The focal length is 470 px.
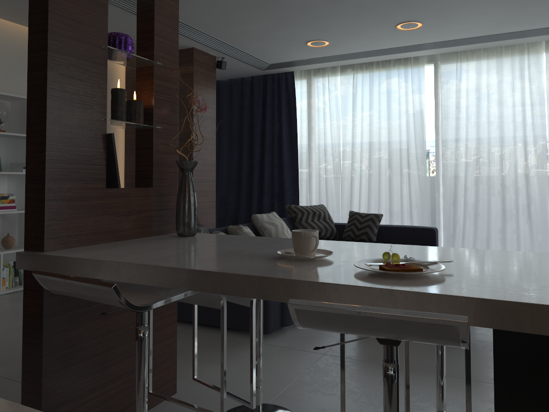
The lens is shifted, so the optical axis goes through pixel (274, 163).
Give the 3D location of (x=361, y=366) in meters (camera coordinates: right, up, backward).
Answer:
(0.48, -1.10, -2.58)

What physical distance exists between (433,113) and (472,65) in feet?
2.33

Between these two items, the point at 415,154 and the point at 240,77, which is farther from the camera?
the point at 240,77

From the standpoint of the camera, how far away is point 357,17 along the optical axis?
4470 mm

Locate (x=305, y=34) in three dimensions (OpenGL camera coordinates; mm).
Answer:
(328, 1355, -4953)

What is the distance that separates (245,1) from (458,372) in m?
3.19

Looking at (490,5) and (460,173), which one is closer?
(490,5)

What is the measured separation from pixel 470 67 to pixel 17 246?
532 cm

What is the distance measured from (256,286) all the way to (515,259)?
0.83m

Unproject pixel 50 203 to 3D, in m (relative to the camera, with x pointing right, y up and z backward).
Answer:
(-0.79, -0.14, -1.67)

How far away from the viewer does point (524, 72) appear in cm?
531

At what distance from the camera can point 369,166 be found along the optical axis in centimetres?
613

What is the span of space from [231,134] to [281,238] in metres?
5.15

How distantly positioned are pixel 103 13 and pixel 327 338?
2314 mm

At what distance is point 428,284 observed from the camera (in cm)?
111

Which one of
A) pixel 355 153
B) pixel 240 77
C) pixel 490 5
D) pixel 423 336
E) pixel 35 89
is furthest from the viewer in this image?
pixel 240 77

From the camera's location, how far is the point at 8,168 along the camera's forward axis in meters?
4.64

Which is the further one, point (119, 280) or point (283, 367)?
point (283, 367)

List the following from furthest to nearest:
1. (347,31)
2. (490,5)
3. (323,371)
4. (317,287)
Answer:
(347,31) → (490,5) → (323,371) → (317,287)

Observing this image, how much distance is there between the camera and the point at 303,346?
290cm

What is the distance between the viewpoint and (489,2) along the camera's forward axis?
411 cm

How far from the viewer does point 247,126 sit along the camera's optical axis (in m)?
6.93

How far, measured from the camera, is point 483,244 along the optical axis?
5.49 meters
